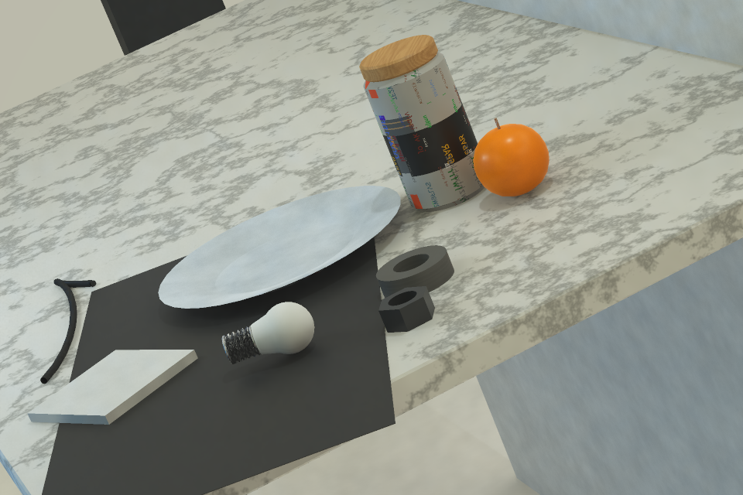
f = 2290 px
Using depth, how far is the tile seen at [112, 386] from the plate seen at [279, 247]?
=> 0.27 m.
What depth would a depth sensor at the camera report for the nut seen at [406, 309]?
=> 1.81 m.
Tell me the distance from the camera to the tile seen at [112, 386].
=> 1.93 m.
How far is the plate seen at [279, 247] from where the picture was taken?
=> 2.13 m.
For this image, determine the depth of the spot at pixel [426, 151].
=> 2.04 m.
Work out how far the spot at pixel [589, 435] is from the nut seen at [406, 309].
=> 1.35 m.
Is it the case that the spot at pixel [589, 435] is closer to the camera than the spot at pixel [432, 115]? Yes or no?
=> No.
